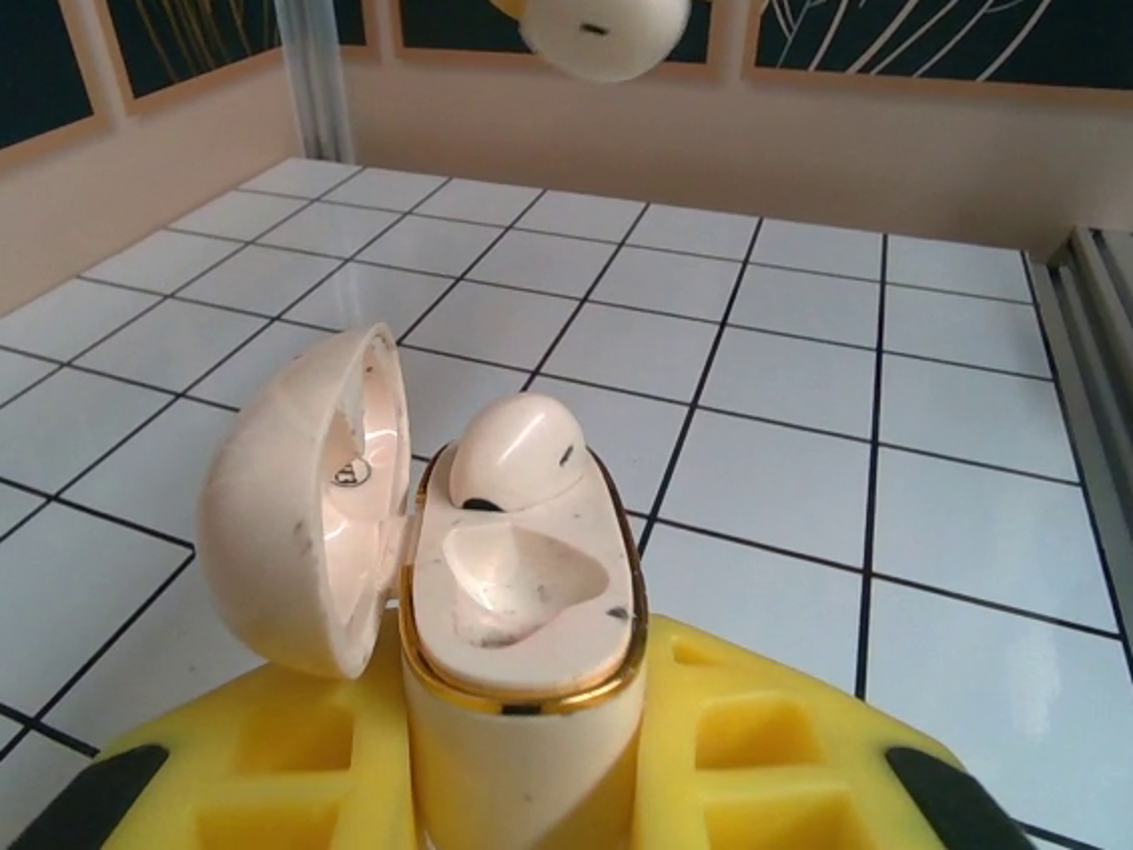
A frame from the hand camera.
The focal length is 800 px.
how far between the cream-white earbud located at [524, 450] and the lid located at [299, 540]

roughly 1.0 inches

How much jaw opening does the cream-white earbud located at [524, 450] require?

Around 0.6 inches, I'd say.

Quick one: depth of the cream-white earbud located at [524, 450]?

I'd estimate 3.2 inches.

